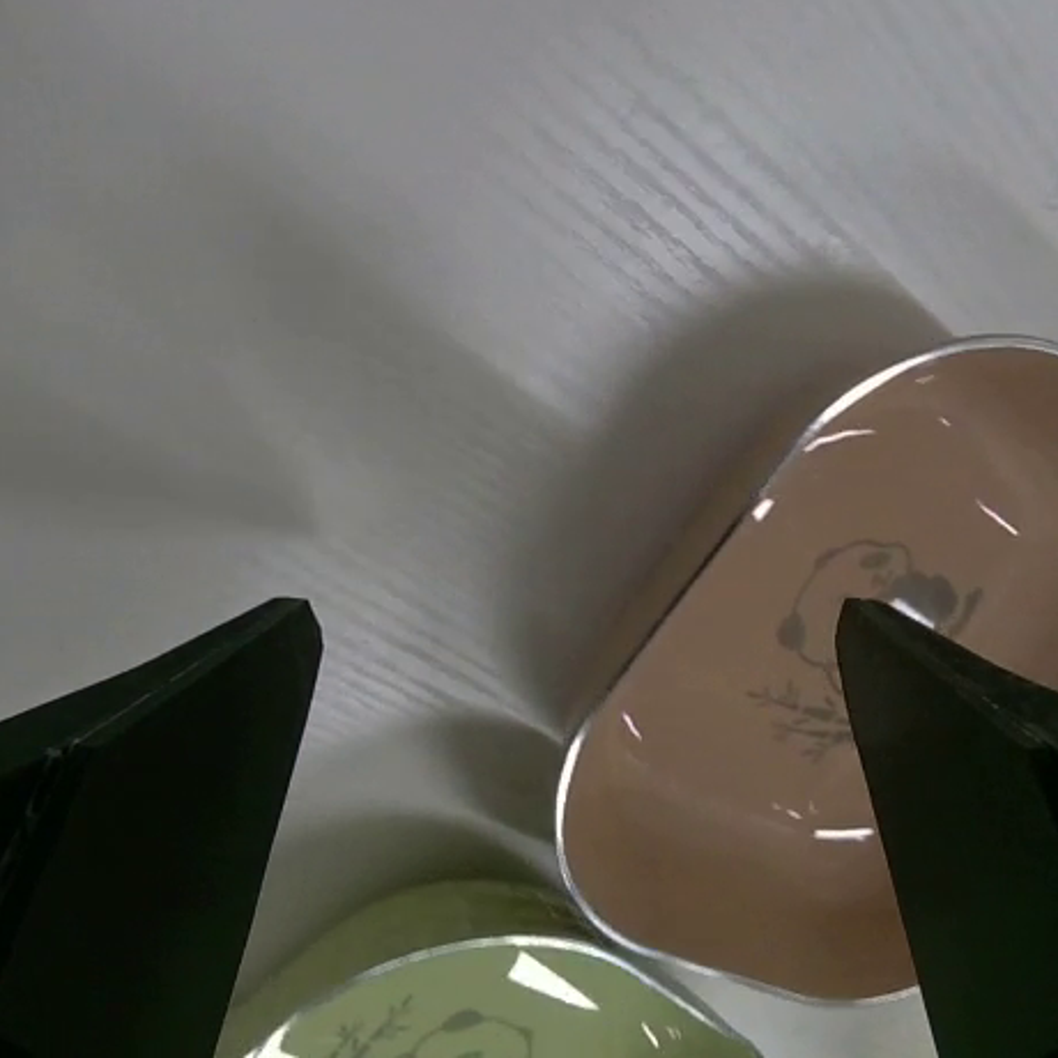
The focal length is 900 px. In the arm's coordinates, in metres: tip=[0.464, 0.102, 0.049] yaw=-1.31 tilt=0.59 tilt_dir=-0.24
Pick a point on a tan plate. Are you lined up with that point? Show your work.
Tan plate: at (983, 488)
Where the gripper would land: (530, 545)
Offset right in the picture ≈ 0.101 m
Offset up in the picture ≈ 0.002 m
Picture right, in the arm's axes = (cos(yaw), sin(yaw)) = (cos(-1.31), sin(-1.31)) = (0.258, -0.966)
Picture up, in the arm's axes = (-sin(yaw), cos(yaw)) = (0.966, 0.258)
Move = offset right × picture right + offset up × picture up = 0.101 × (0.258, -0.966) + 0.002 × (0.966, 0.258) = (0.028, -0.097) m
Goal = tip + move = (0.464, 0.102) + (0.028, -0.097) = (0.492, 0.005) m
Length of the move = √(0.028² + (-0.097)²) = 0.101 m
Lined up (within 0.02 m)? 0.101 ≥ 0.02, so no
